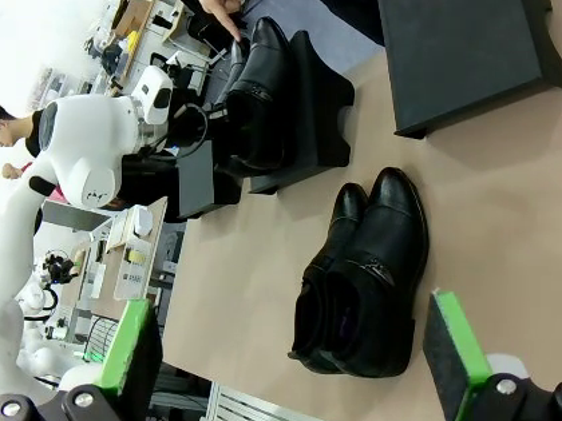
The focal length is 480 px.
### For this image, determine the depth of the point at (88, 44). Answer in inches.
183.4 in.

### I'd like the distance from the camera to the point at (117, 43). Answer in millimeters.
4055 mm.

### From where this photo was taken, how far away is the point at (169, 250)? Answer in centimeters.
218.5 cm.

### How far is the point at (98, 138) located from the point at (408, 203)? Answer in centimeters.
42.5 cm.

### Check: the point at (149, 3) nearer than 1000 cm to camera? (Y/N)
Y.

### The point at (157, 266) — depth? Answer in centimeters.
207.7 cm.

